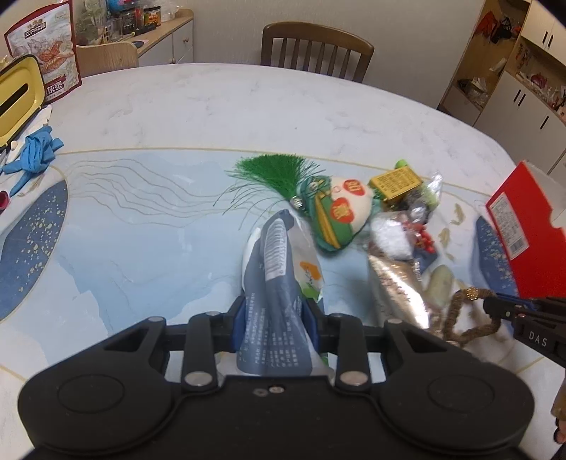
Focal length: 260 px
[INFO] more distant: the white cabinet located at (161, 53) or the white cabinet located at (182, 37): white cabinet located at (182, 37)
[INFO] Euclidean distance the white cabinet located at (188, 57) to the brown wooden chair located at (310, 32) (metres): 0.505
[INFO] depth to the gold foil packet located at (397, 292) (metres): 0.174
